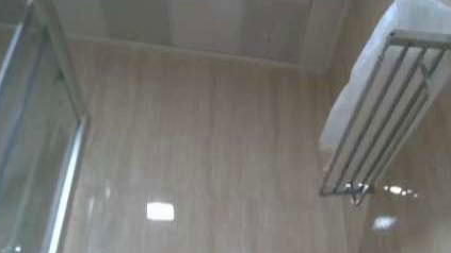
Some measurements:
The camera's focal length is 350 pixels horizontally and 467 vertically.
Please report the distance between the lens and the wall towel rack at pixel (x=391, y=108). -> Roughly 93.0 centimetres.
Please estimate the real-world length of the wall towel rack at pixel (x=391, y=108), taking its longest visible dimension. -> Approximately 56.5 centimetres.
